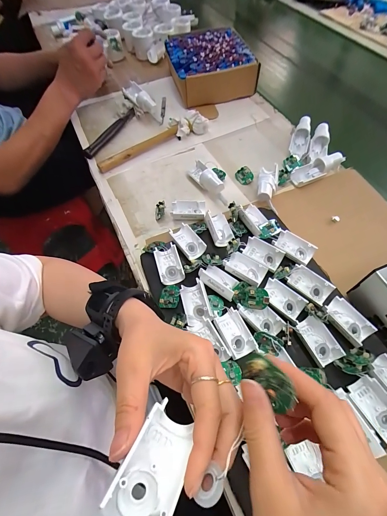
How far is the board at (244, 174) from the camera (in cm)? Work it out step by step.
Edge pixels: (238, 169), (250, 183)
Physical size ≈ 3.6 cm
Size in the image = √((250 - 238)² + (183 - 169)²) = 18 px
Focal length ≈ 260 px
Distance from the camera = focal length × physical size / size in the image = 260 × 3.6 / 18 = 52.0 cm
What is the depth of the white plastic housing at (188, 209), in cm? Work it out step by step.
Edge pixels: (170, 210), (206, 210)
Physical size ≈ 6.2 cm
Size in the image = 206 - 170 = 36 px
Distance from the camera = focal length × physical size / size in the image = 260 × 6.2 / 36 = 44.8 cm
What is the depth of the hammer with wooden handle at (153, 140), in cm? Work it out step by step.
Edge pixels: (97, 164), (208, 119)
Physical size ≈ 25.3 cm
Size in the image = √((208 - 97)² + (164 - 119)²) = 120 px
Distance from the camera = focal length × physical size / size in the image = 260 × 25.3 / 120 = 54.8 cm
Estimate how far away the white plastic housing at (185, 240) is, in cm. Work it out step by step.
Edge pixels: (169, 229), (194, 260)
Physical size ≈ 6.1 cm
Size in the image = √((194 - 169)² + (260 - 229)²) = 40 px
Distance from the camera = focal length × physical size / size in the image = 260 × 6.1 / 40 = 39.6 cm
